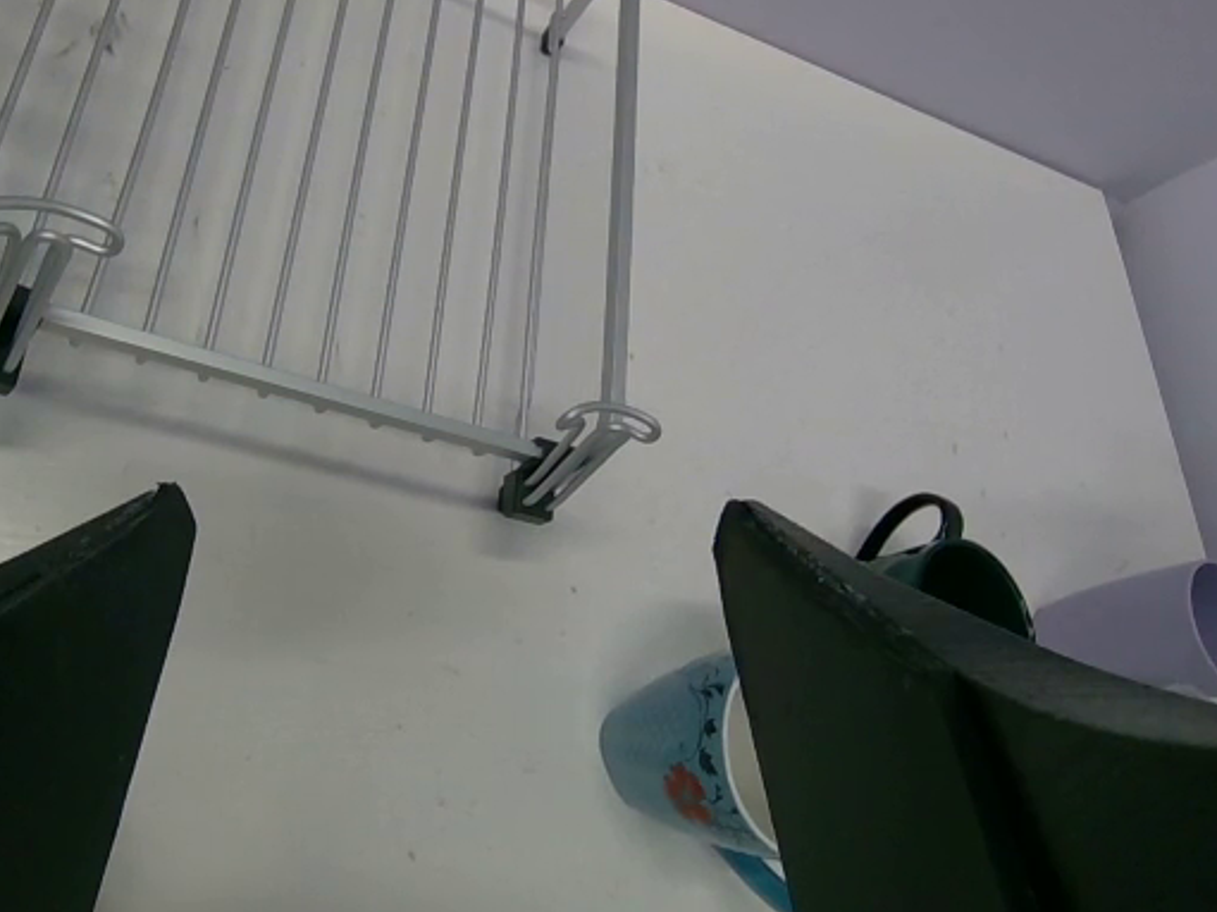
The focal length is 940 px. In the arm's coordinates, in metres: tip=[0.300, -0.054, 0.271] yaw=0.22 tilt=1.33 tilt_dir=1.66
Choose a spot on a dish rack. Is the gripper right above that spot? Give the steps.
Dish rack: pixel (213, 89)
Spot straight below the gripper: (163, 688)
Error right in the image ≈ -0.020 m (as if seen from straight overhead; perspective puts the point's pixel right of the landing spot)
Error up in the image ≈ 0.281 m
Image right, in the arm's axes = (cos(yaw), sin(yaw)) = (cos(0.22), sin(0.22)) = (0.976, 0.218)
Image up, in the arm's axes = (-sin(yaw), cos(yaw)) = (-0.218, 0.976)
Move = error right × image right + error up × image up = -0.020 × (0.976, 0.218) + 0.281 × (-0.218, 0.976) = (-0.081, 0.270) m
Goal = tip + move = (0.300, -0.054) + (-0.081, 0.270) = (0.219, 0.216) m
Length of the move = √((-0.081)² + 0.270²) = 0.282 m
Lined up (within 0.02 m)? 0.282 ≥ 0.02, so no
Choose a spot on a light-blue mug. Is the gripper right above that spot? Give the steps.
Light-blue mug: pixel (678, 755)
Spot straight below the gripper: (163, 688)
Error right in the image ≈ 0.190 m
Error up in the image ≈ -0.020 m
Image right, in the arm's axes = (cos(yaw), sin(yaw)) = (cos(0.22), sin(0.22)) = (0.976, 0.218)
Image up, in the arm's axes = (-sin(yaw), cos(yaw)) = (-0.218, 0.976)
Move = error right × image right + error up × image up = 0.190 × (0.976, 0.218) + (-0.020) × (-0.218, 0.976) = (0.190, 0.022) m
Goal = tip + move = (0.300, -0.054) + (0.190, 0.022) = (0.490, -0.032) m
Length of the move = √(0.190² + 0.022²) = 0.191 m
Lined up (within 0.02 m)? 0.191 ≥ 0.02, so no
